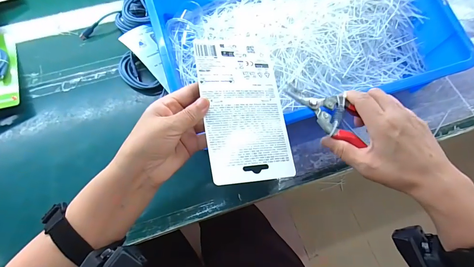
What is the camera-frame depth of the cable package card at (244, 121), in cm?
31.7
